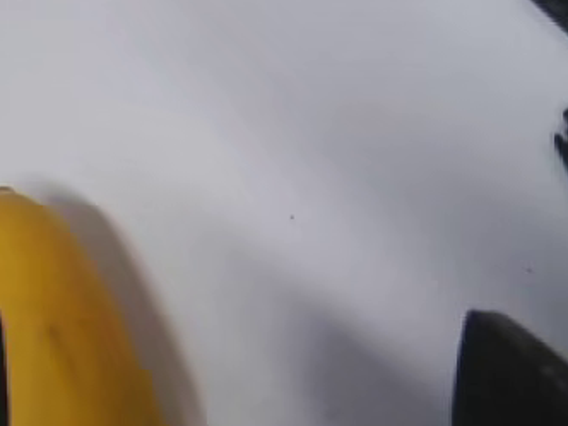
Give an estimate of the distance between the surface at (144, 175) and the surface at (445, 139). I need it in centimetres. ~8.7 centimetres
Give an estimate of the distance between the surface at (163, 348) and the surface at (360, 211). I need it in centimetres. ~6.7 centimetres
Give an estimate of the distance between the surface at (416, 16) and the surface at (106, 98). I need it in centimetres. ~9.5 centimetres
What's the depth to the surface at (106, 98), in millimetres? ~254 millimetres
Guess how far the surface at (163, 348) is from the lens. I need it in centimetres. ~23.9 centimetres
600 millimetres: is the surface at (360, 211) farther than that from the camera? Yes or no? no
